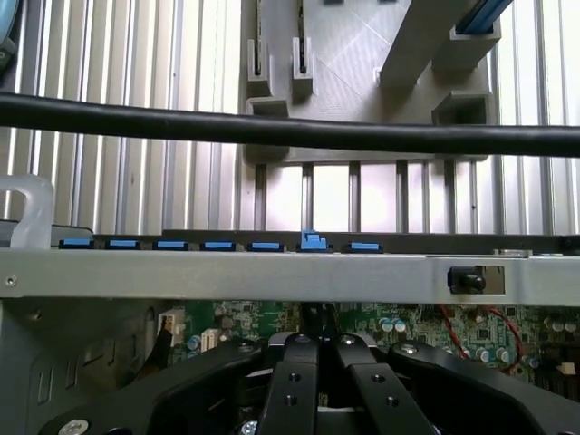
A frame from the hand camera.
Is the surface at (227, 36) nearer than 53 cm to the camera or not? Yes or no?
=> yes
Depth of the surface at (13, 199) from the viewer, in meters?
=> 0.300 m
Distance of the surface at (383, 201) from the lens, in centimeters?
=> 29.8 cm
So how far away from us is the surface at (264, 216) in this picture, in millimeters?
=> 298 mm
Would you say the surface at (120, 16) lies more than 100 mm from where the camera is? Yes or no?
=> yes
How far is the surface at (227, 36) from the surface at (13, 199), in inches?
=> 9.1 in
